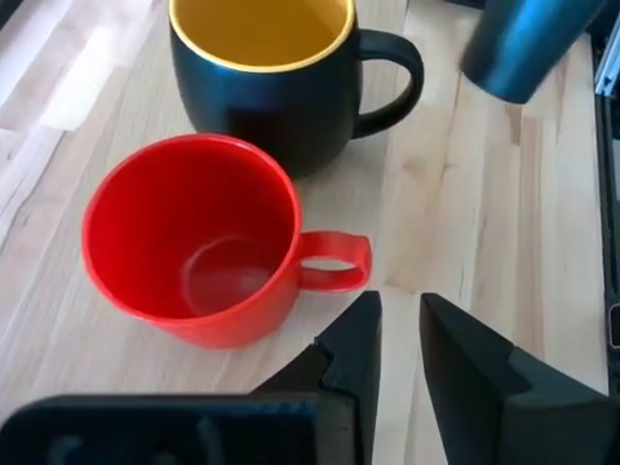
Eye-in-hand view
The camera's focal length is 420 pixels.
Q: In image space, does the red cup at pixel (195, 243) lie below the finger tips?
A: no
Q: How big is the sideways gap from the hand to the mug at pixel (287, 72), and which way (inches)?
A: 1.7 inches to the left
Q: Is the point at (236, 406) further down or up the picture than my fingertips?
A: down
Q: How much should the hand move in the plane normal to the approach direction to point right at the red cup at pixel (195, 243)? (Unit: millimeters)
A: 111 millimeters to the left; 32 millimeters down
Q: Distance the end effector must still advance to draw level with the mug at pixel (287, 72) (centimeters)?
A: 10.0 centimeters
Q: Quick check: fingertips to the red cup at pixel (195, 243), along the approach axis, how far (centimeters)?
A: 13.5 centimeters
